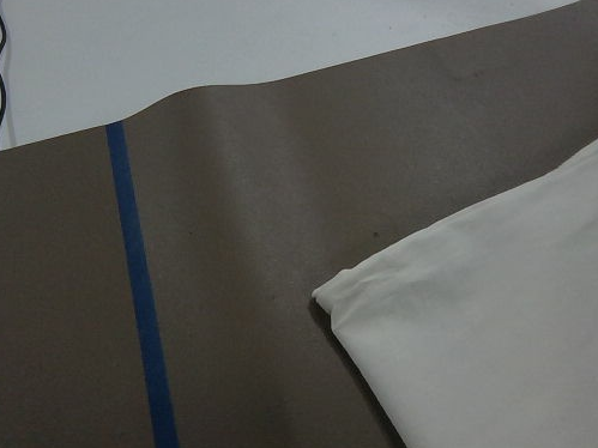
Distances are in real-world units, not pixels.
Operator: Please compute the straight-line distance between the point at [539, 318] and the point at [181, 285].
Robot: 173 mm
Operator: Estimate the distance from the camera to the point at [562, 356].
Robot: 255 mm
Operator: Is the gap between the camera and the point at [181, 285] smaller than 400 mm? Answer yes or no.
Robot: yes
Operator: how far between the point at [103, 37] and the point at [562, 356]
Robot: 456 mm
